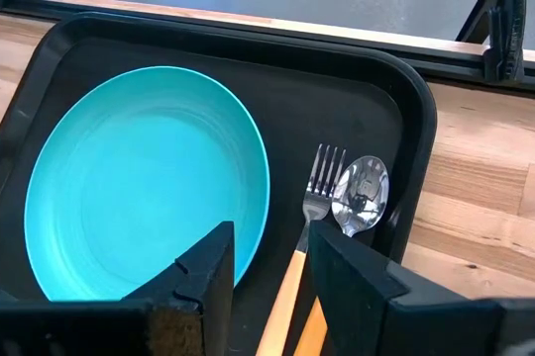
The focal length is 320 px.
### If you want to line up with the fork at 316,198, is it a left or a right move?
A. right B. left
A

### Sideways move to line up with the spoon at 361,194, please.
A. 8 centimeters left B. 8 centimeters right
B

### would 6.4 centimeters of forward travel leave the gripper short of the spoon at 361,194
A. No B. Yes
B

### Still short of the fork at 316,198 after the jaws advance 30 centimeters straight ahead?
A. Yes B. No
B

